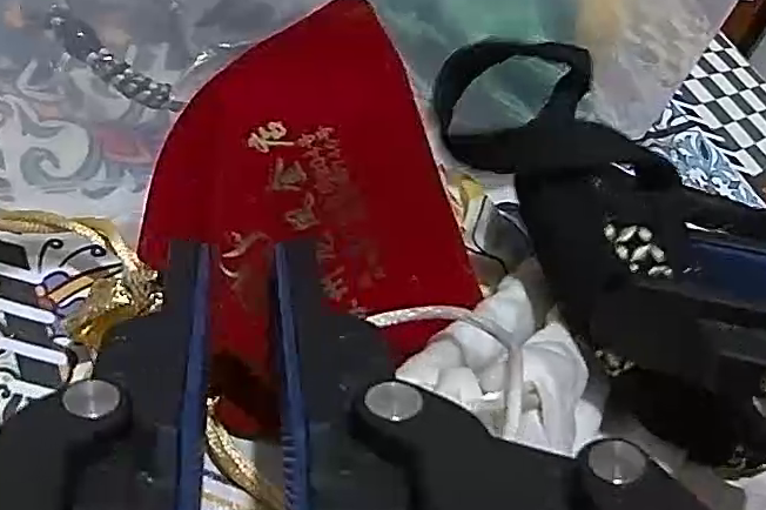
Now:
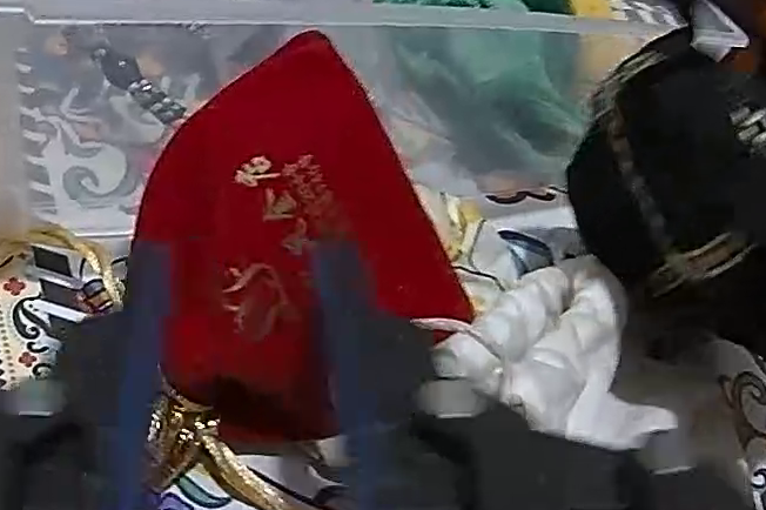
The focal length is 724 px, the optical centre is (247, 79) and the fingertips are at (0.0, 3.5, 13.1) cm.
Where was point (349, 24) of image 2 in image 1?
out of view
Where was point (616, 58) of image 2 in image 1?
[614, 9]
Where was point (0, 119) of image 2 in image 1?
out of view
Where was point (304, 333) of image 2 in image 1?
[271, 325]
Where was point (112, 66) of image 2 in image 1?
[70, 36]
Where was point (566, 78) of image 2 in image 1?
[564, 30]
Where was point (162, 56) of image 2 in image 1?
[127, 24]
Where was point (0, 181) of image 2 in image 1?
out of view
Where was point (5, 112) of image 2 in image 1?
out of view
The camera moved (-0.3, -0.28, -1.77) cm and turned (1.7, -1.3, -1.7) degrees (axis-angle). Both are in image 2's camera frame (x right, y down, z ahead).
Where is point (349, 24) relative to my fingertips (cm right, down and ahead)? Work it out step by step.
In image 1: out of view, so can't triangulate
Depth by eye ≈ 15.0 cm
Right of the camera = (x − centre x) × depth ÷ focal length = (349 − 247) × 15.0 ÷ 724 = 2.1 cm
Down from the camera = (y − centre y) × depth ÷ focal length = (24 − 79) × 15.0 ÷ 724 = -1.1 cm
From the fingertips = (right, down, depth) − fingertips = (2.1, -1.1, 15.0) − (0.0, 3.5, 13.1) = (2.1, -4.6, 1.9) cm
Would the fingertips close on that exact spot? no
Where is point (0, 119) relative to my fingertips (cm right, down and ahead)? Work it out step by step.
In image 1: out of view, so can't triangulate
Depth by eye ≈ 13.8 cm
Right of the camera ≈ -4.9 cm
Down from the camera ≈ 0.8 cm
From the fingertips = (right, down, depth) − fingertips = (-4.9, 0.8, 13.8) − (0.0, 3.5, 13.1) = (-4.9, -2.7, 0.7) cm
Would the fingertips close on that exact spot? no
